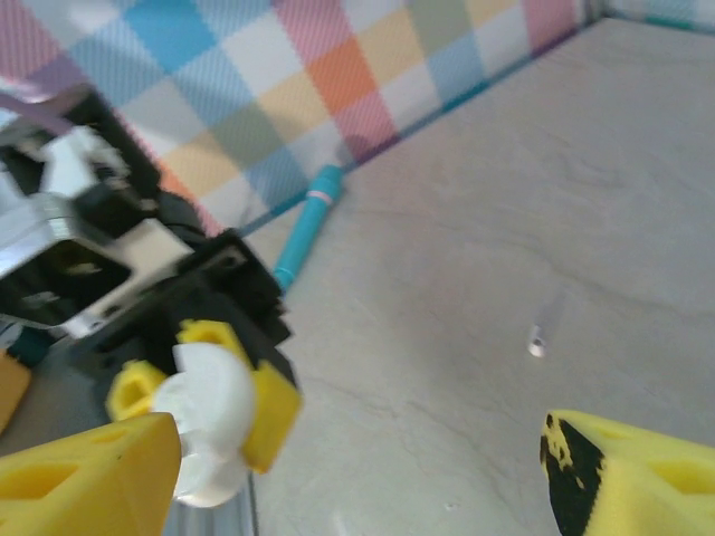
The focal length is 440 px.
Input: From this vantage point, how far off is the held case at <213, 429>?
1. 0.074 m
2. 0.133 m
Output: 2.
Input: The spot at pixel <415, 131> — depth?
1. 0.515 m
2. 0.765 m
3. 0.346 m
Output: 2.
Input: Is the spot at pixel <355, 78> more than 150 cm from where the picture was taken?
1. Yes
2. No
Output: 2.
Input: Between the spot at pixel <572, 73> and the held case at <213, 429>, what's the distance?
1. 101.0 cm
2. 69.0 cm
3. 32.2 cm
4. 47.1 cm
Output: 2.
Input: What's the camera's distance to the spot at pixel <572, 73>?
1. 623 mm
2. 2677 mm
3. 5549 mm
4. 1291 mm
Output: 1.
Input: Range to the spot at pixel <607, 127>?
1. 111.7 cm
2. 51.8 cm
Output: 2.
